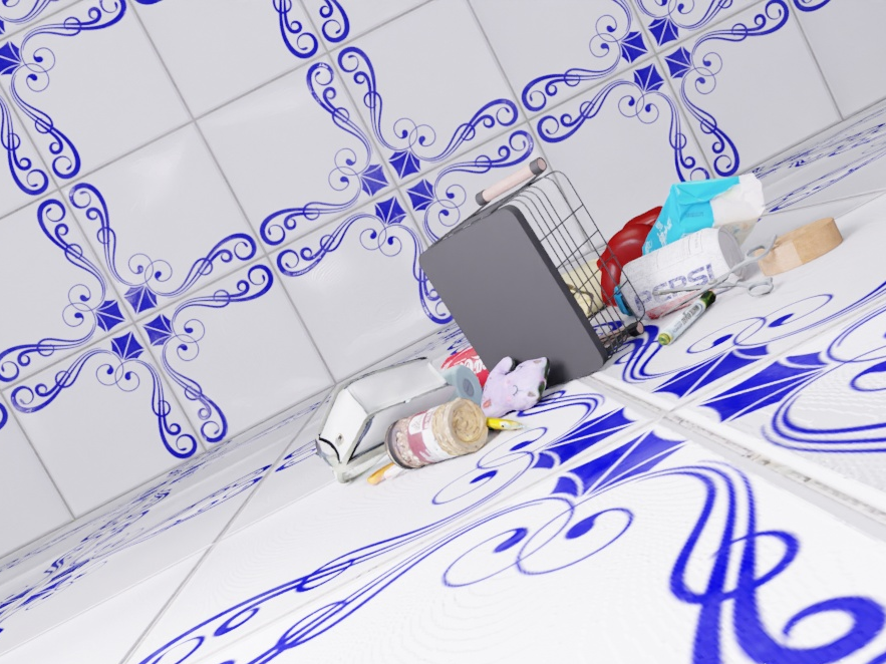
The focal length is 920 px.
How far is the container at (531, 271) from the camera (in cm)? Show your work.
Edge pixels: (477, 193), (587, 376)
True size across the line of sight ≈ 24.7 cm
Size in pixels = √((587 − 477)² + (376 − 193)²) = 214 px
Depth = focal length × true size / size in pixels = 920 × 24.7 / 214 = 106.2 cm
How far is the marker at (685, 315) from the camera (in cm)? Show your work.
Edge pixels: (659, 343), (715, 293)
True size across the line of sight ≈ 8.2 cm
Size in pixels = √((715 − 659)² + (343 − 293)²) = 75 px
Depth = focal length × true size / size in pixels = 920 × 8.2 / 75 = 100.6 cm
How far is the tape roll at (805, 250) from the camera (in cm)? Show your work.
Edge pixels: (758, 264), (839, 230)
True size across the line of sight ≈ 10.0 cm
Size in pixels = √((839 − 758)² + (264 − 230)²) = 88 px
Depth = focal length × true size / size in pixels = 920 × 10.0 / 88 = 104.5 cm
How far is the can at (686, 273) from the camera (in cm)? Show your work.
Edge pixels: (623, 299), (737, 242)
True size across the line of sight ≈ 15.5 cm
Size in pixels = √((737 − 623)² + (299 − 242)²) = 127 px
Depth = focal length × true size / size in pixels = 920 × 15.5 / 127 = 112.3 cm
